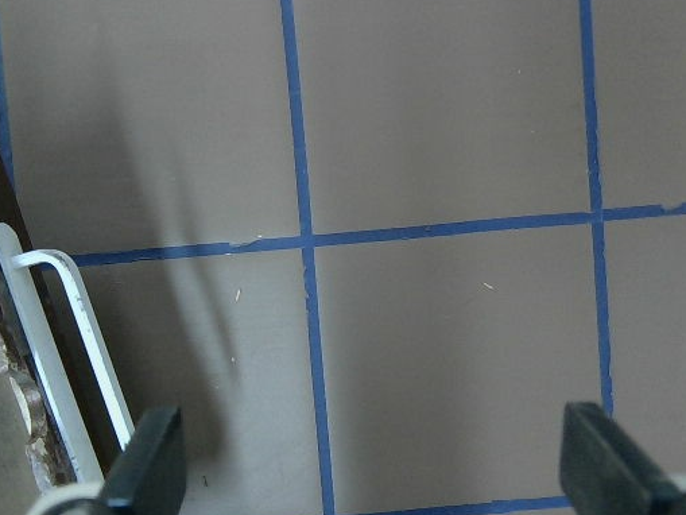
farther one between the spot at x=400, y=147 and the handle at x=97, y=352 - the spot at x=400, y=147
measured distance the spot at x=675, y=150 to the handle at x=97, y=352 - 46.1 centimetres
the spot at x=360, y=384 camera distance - 51.4 centimetres
